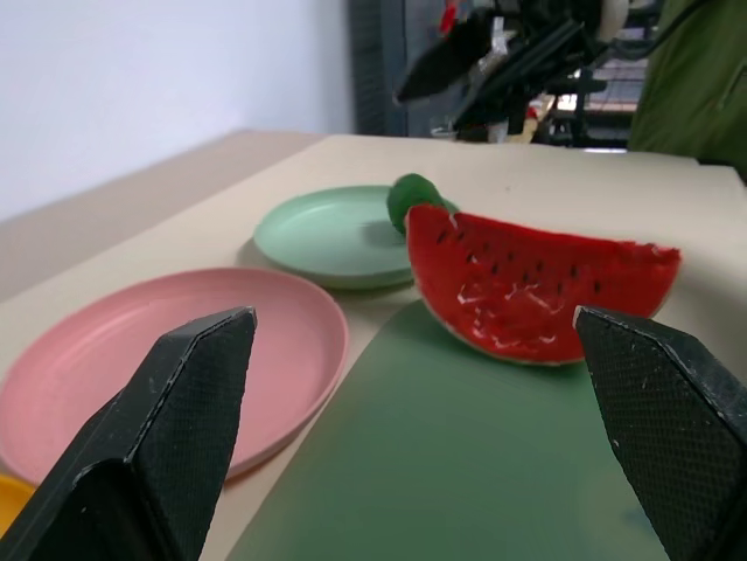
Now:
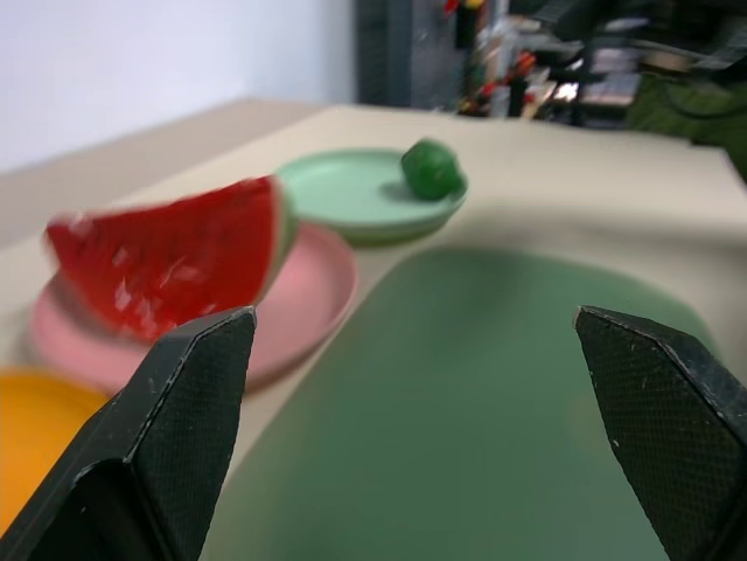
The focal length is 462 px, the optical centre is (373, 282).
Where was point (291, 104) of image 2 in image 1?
[285, 137]
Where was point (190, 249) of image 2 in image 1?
moved
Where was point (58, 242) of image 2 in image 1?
moved
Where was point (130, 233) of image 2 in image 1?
moved
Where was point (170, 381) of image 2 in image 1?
on the gripper
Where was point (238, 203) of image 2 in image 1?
moved
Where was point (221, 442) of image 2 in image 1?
on the gripper
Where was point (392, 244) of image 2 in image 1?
[384, 292]
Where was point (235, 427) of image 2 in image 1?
on the gripper
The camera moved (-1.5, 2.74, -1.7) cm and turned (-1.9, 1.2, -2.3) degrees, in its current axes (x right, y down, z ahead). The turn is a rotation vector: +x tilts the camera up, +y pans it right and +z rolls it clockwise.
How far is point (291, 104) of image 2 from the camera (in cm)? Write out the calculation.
Match in image 1: (285, 137)
Lens distortion: small
With the camera's turn undone = (285, 137) rotated by (1.9, -1.2, 2.3) degrees = (280, 116)
Shift in y = 116 - 104 = 12 px
Pixels from centre = 116 - 282 = -166 px
Depth = (focal length * move down - pixels from centre * move ahead) / shift = (462 * 2.74 - (-166) * (-1.7)) / 12 = (1265.88 - 282.2) / 12 = 983.68 / 12 = 82.0 cm
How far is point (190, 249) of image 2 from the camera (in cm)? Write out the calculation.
Match in image 1: it moved, so can't triangulate
Depth ≈ 26.8 cm
